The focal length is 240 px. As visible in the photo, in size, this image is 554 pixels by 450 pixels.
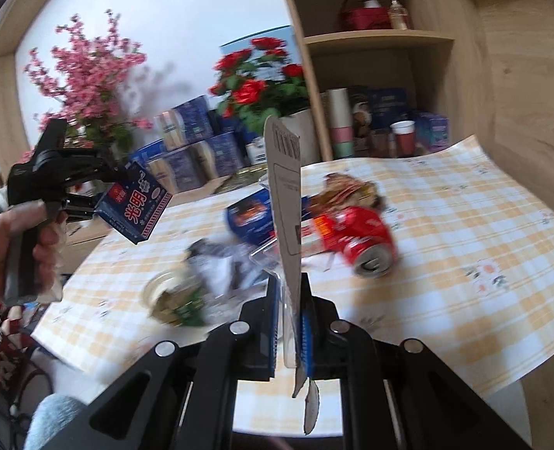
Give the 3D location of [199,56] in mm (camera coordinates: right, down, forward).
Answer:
(-331, -701, 782)

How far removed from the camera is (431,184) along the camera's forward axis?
426 mm

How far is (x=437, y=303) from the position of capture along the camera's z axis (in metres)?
0.22

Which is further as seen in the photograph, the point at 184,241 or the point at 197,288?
the point at 184,241

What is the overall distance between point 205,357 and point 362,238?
23.8 cm

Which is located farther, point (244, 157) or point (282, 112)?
point (244, 157)

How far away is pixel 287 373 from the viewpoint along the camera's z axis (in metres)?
0.20

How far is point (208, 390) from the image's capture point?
1.99 inches

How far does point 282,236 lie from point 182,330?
0.27 m

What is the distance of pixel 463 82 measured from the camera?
40.3 cm

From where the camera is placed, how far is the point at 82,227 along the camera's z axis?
106.9 centimetres

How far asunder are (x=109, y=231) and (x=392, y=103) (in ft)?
4.08

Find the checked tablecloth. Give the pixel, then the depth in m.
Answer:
[461,223], 0.304 m

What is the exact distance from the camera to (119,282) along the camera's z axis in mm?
420

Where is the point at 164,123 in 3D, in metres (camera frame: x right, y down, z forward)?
(-0.434, -0.385, 0.783)

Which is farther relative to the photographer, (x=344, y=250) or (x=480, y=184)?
(x=480, y=184)

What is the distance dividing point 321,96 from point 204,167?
1.752 feet

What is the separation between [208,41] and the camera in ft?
2.43
